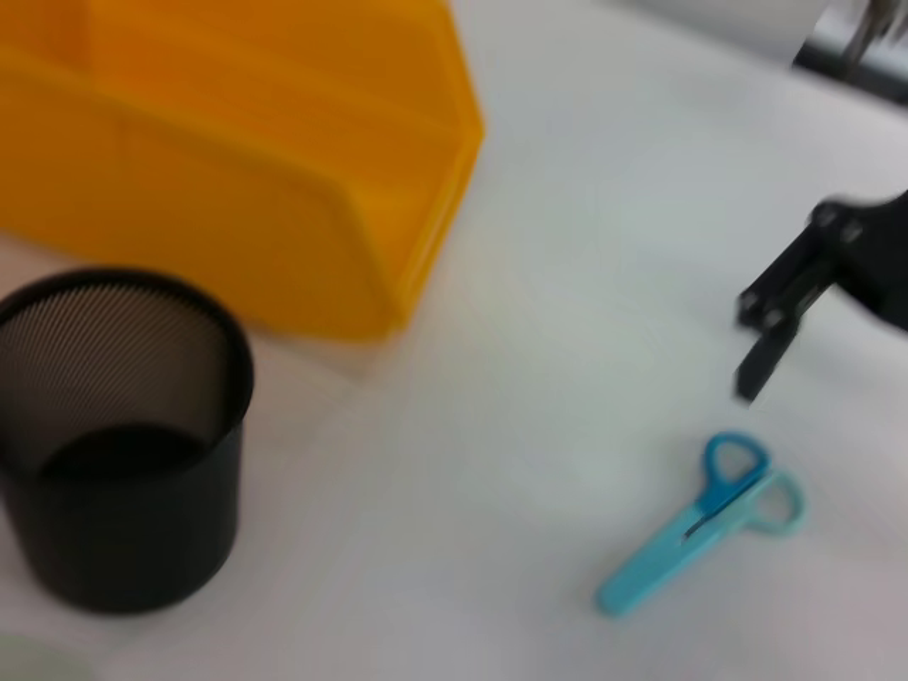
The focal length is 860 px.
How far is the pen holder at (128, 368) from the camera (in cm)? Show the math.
Actual span ≈ 12.2 cm
Edges: (126, 270), (126, 612)
Span in pixels = 612 - 270 = 342 px
Depth = focal length · actual span / span in pixels = 860 · 12.2 / 342 = 30.7 cm
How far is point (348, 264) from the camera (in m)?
0.343
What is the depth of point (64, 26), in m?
0.415
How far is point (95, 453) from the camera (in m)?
0.342
